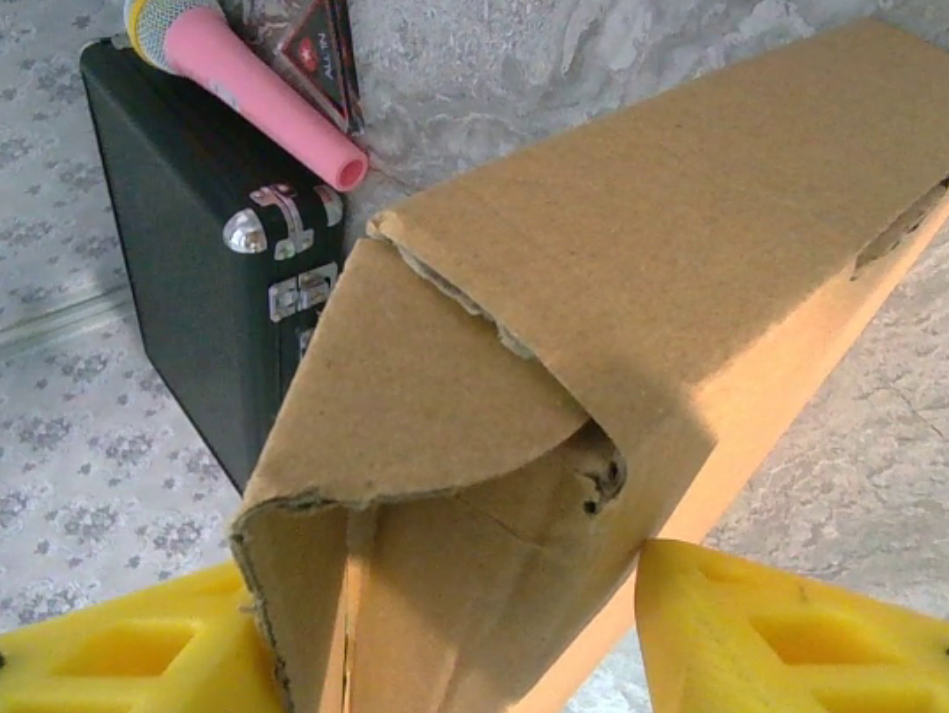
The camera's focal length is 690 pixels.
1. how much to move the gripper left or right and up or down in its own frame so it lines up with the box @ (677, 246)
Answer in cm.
right by 2.4; up by 4.4
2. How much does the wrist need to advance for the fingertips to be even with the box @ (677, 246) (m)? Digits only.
0.009
